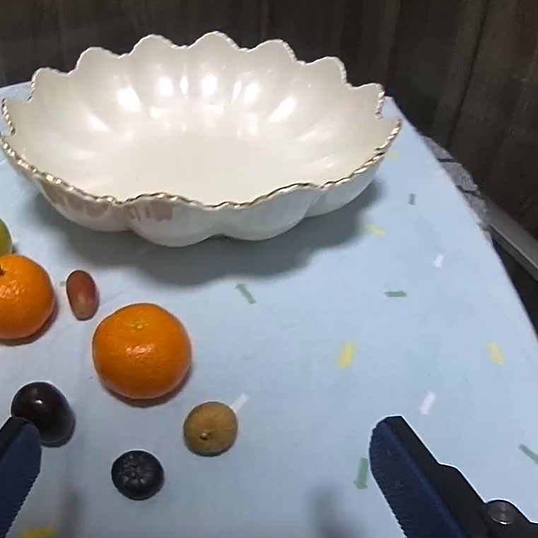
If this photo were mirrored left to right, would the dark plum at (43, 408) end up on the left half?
no
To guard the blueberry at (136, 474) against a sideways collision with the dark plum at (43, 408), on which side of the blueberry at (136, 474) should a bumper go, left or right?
left
